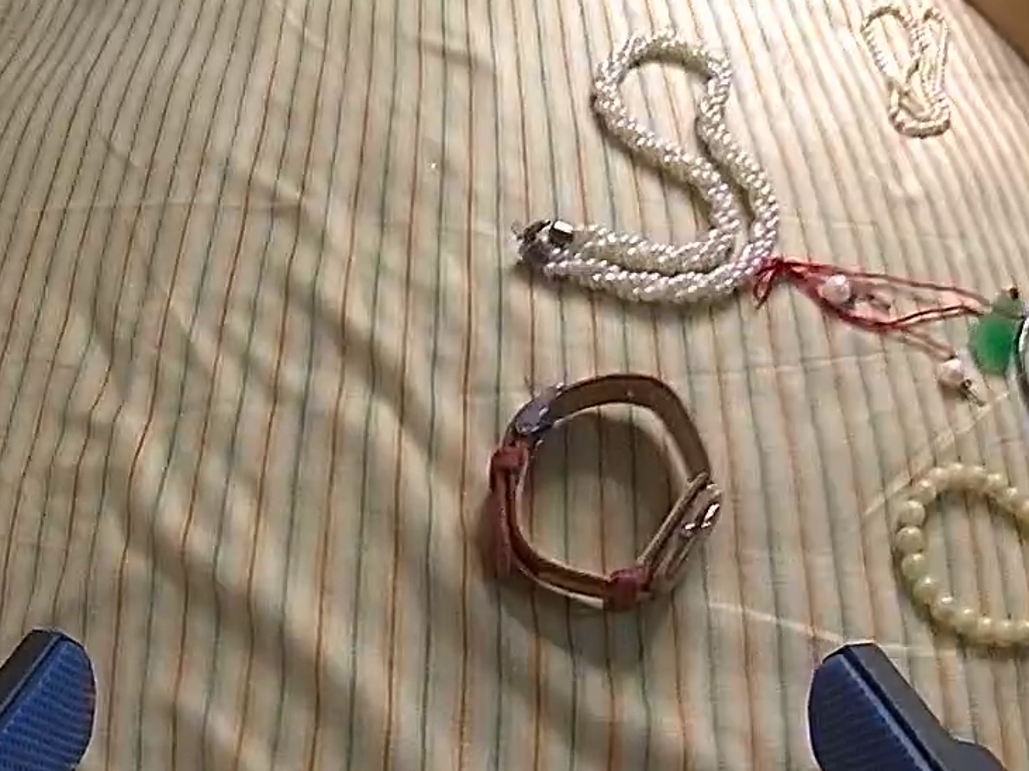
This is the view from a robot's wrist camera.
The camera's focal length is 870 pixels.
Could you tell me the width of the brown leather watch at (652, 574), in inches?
2.2 in wide.

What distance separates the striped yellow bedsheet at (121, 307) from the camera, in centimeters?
It's 25.5 cm away.

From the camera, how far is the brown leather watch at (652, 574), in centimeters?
Looks like 19.8 cm.

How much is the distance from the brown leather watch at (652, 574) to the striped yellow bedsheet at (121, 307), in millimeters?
Estimated: 174 mm.

